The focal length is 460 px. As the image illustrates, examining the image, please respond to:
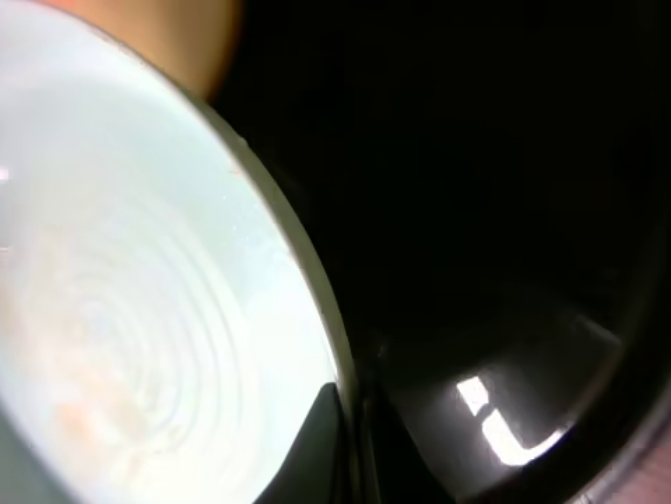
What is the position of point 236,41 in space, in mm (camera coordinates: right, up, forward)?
(-46, 99, 213)

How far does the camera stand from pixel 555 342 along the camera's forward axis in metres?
0.16

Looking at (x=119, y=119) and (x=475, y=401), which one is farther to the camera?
(x=475, y=401)

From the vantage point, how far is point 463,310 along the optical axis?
0.580ft

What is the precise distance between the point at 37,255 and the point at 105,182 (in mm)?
42

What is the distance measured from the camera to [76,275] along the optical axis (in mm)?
133

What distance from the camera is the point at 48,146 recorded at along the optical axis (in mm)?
122

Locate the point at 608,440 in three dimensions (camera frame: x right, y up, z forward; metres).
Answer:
(0.095, -0.065, 0.155)

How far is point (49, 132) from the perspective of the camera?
12.0cm

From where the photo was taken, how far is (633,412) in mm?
150

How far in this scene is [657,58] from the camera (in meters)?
0.13

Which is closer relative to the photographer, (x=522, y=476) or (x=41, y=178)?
(x=41, y=178)

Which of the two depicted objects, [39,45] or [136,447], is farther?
[136,447]

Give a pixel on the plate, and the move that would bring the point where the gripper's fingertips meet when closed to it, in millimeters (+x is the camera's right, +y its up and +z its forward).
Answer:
(106,280), offset (-65, 26, 34)

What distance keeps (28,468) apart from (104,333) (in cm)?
7.2

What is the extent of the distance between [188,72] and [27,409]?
166 millimetres

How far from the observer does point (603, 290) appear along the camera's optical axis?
148 millimetres

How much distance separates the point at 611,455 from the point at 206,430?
13.7 cm
